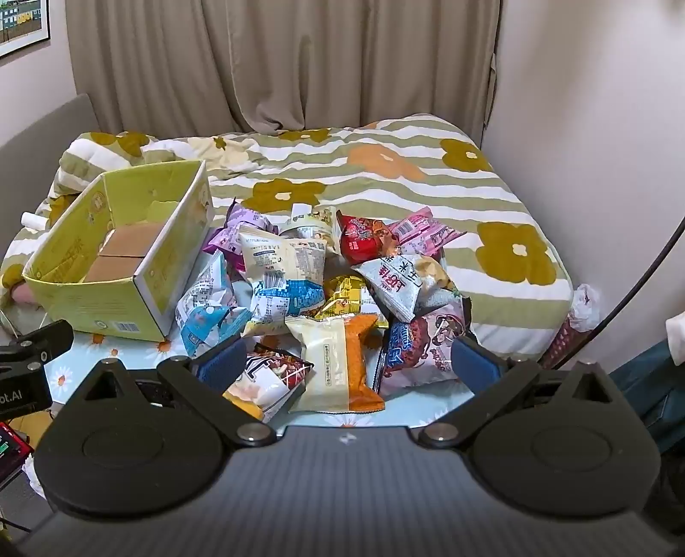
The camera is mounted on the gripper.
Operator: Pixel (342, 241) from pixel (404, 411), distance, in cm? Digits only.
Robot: 23.4
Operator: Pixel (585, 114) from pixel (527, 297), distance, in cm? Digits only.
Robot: 65.5
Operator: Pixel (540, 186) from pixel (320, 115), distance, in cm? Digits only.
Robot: 105.5
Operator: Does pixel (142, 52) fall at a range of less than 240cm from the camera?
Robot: yes
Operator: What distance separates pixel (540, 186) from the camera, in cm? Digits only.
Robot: 105.2
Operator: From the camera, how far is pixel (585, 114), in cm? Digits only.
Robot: 72.9
